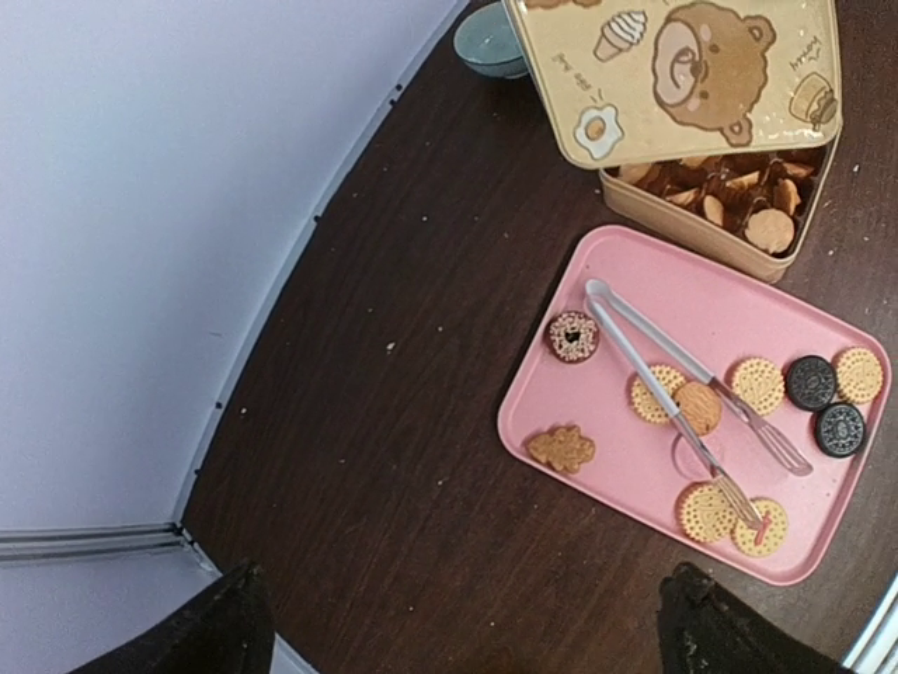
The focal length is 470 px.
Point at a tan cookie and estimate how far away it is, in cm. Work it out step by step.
Position in the image: (559, 448)
Edges: (545, 464), (580, 429)
Span in the image = √((580 - 545)² + (464 - 429)²) = 49 px
True span ≈ 4.0 cm
Distance from the camera = focal length × true span / span in the image = 470 × 4.0 / 49 = 38.4 cm
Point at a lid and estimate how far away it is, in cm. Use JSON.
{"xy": [650, 80], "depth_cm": 22.3}
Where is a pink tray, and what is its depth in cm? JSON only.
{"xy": [727, 316], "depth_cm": 35.3}
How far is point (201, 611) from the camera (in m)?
0.068
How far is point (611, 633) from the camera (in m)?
0.339
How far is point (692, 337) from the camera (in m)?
0.362
